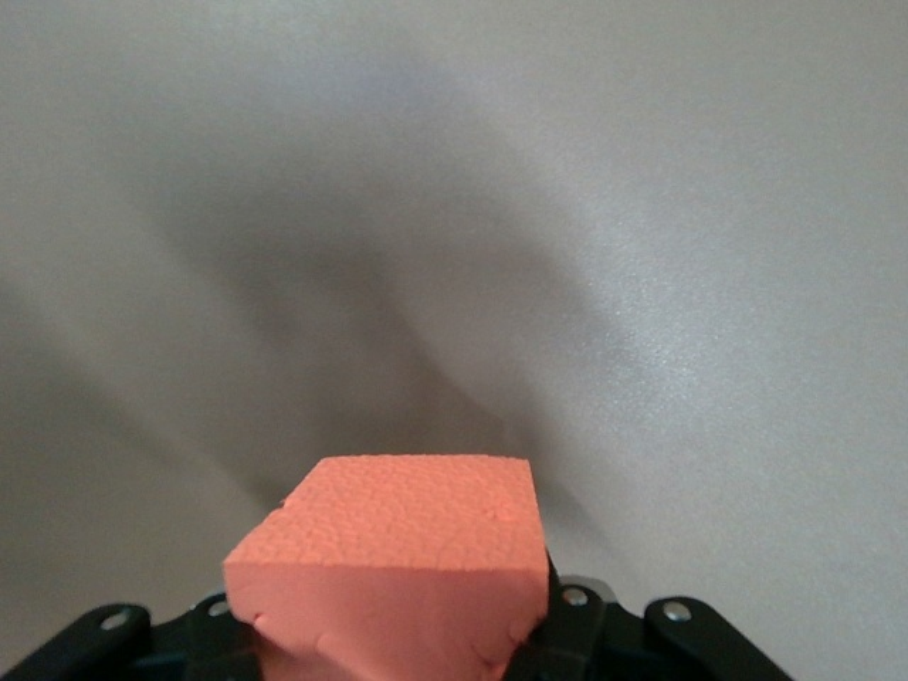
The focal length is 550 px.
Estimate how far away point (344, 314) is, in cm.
17.7
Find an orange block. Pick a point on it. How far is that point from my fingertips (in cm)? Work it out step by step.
Where the fingertips would meet: pixel (421, 542), depth ≈ 16.4 cm
Orange block: pixel (399, 568), depth ≈ 10.2 cm
Forward = object depth - fingertip depth = 10.2 - 16.4 = -6.2 cm
Right of the fingertips ≈ 0.0 cm
Down from the fingertips ≈ -1.8 cm
Distance = sqrt(forward^2 + right^2 + down^2) = sqrt((-6.2)^2 + 0.0^2 + (-1.8)^2) = 6.5 cm
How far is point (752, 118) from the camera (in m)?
0.16
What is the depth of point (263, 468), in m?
0.19
